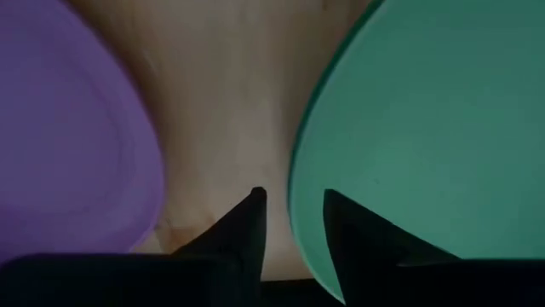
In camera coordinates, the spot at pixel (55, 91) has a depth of 136 mm.
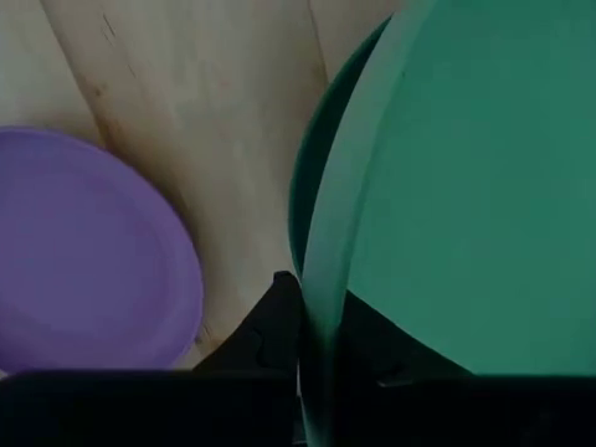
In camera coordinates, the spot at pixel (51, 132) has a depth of 217 mm.
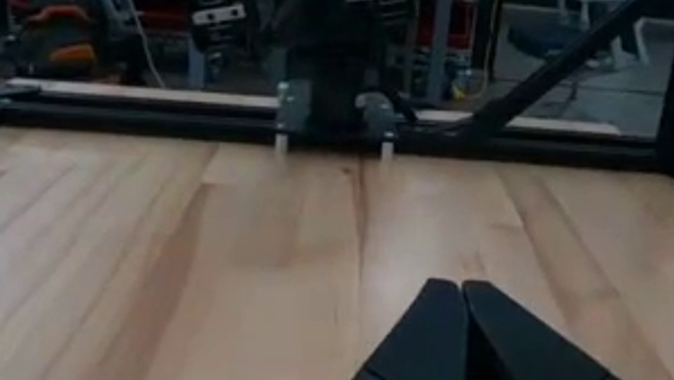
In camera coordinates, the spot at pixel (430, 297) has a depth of 95 mm.
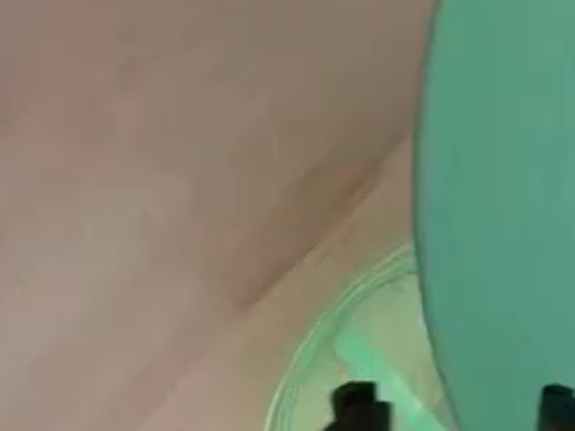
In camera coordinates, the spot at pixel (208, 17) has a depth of 221 mm.
